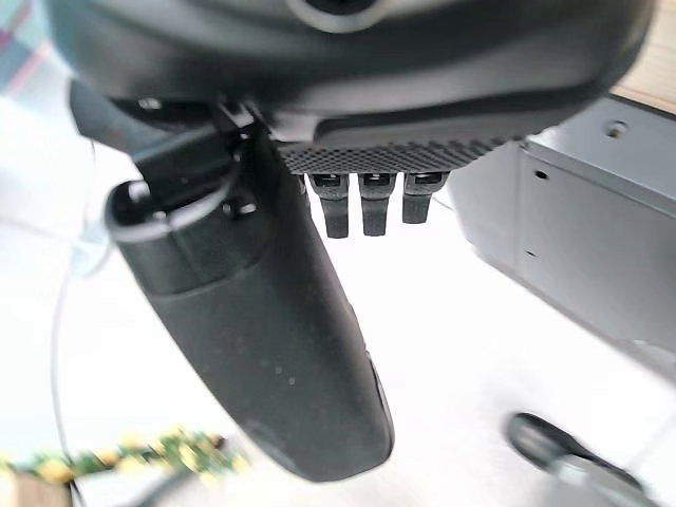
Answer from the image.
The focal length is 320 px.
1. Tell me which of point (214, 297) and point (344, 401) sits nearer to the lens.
Point (214, 297)
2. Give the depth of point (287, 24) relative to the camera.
4.0 centimeters
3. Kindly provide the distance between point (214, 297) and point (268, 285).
1.1 centimeters
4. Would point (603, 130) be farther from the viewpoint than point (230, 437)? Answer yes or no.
No
